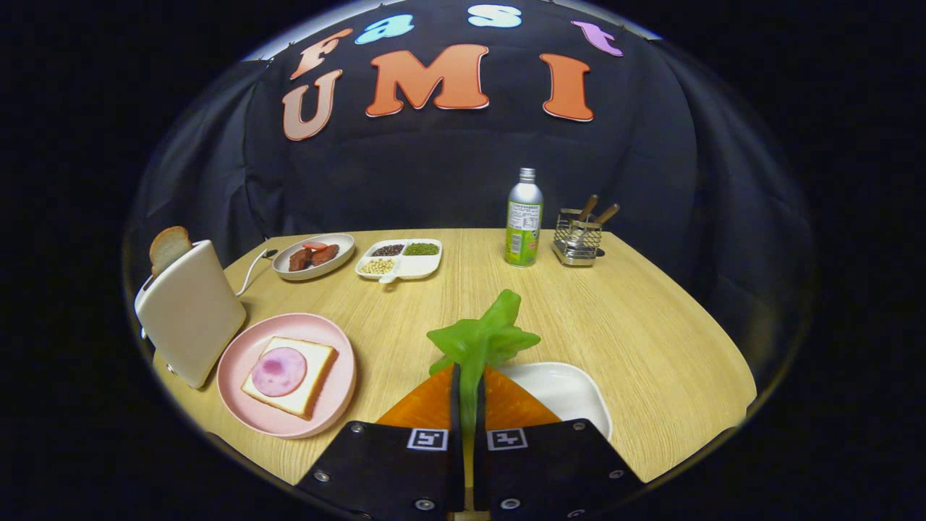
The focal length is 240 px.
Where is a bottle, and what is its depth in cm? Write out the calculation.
Position in the image: (524, 217)
Opposite edges: (507, 216), (542, 218)
Size in pixels = √((542 − 507)² + (218 − 216)²) = 35 px
Actual size ≈ 6.3 cm
Distance = focal length × actual size ÷ size in pixels = 240 × 6.3 ÷ 35 = 43.2 cm
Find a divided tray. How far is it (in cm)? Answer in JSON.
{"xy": [419, 268], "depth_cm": 42.8}
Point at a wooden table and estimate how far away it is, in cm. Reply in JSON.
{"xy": [652, 325], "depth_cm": 27.7}
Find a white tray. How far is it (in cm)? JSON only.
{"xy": [571, 394], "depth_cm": 18.0}
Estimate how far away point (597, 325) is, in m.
0.294
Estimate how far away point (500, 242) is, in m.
0.579
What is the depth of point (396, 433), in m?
0.062
